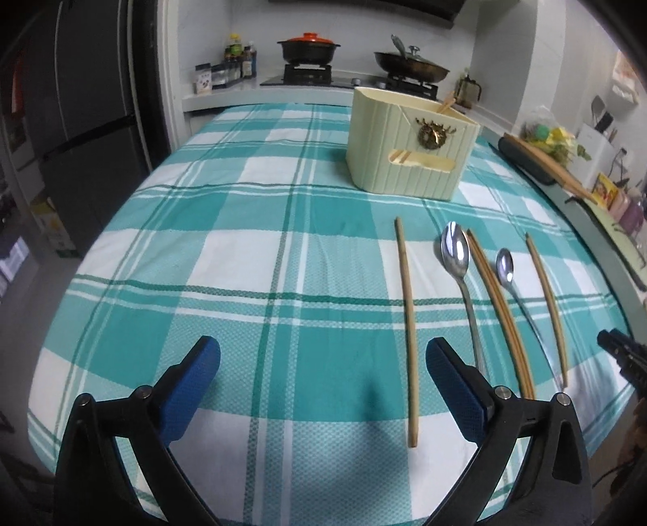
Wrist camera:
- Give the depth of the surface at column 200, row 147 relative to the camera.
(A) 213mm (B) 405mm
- (B) 405mm
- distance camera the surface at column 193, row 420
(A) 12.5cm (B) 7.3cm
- (A) 12.5cm
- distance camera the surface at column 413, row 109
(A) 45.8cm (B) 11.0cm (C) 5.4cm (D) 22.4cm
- (D) 22.4cm
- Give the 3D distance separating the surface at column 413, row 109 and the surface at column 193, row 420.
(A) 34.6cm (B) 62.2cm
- (A) 34.6cm
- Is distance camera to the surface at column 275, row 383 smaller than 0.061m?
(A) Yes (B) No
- (B) No
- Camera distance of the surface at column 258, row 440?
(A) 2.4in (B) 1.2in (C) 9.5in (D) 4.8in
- (D) 4.8in
